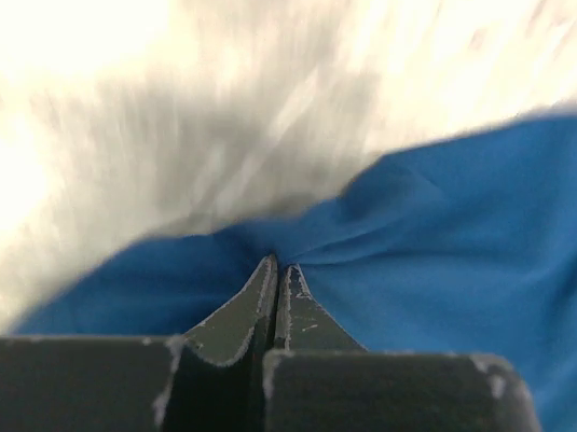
- Could you work out the distance between the spot at x=521, y=158 and the spot at x=495, y=351 in m? Return JSON.
- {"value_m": 0.122}
- Give the 3D distance separating the spot at x=421, y=65 and the spot at x=223, y=334. I need it in m. Return JSON.
- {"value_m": 0.172}
- In terms of distance to the camera, which is greater: the spot at x=223, y=334 or the spot at x=421, y=65? Return JSON.
- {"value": "spot at x=421, y=65"}
- Which is at a greater distance from the camera, the spot at x=495, y=351 or the spot at x=221, y=205? Return JSON.
- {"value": "spot at x=495, y=351"}
- Check which of the spot at x=304, y=335 and the spot at x=305, y=61 is farther from the camera. Return JSON.
- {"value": "spot at x=305, y=61"}
- Looking at this photo, what's the depth of the spot at x=521, y=158 in m? Return JSON.
- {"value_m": 0.241}
